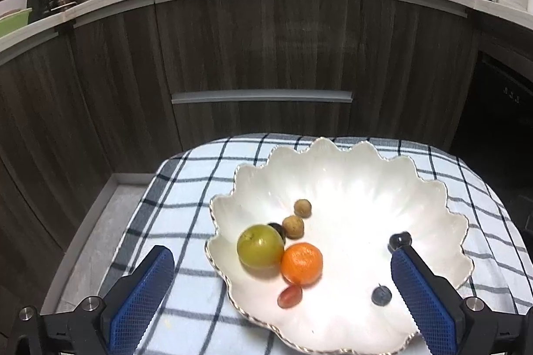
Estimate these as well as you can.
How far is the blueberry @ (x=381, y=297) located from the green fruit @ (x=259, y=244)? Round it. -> 0.14 metres
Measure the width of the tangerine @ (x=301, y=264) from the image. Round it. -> 0.04 metres
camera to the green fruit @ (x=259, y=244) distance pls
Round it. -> 0.25 metres
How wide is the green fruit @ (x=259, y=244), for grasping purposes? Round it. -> 0.05 metres
